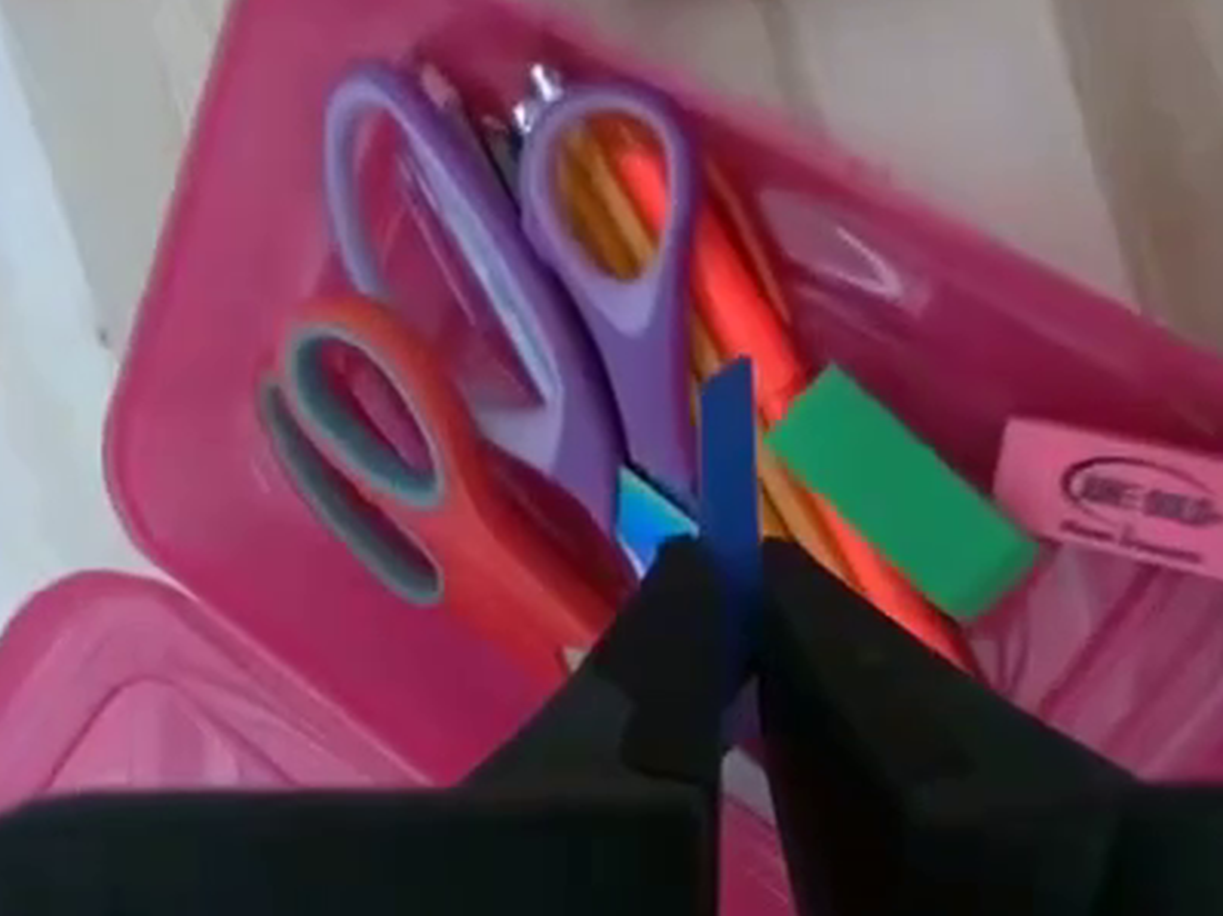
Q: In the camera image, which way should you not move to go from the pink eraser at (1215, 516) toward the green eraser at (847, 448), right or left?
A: Right.
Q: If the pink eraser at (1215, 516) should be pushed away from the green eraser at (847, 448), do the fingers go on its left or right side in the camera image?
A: Left.
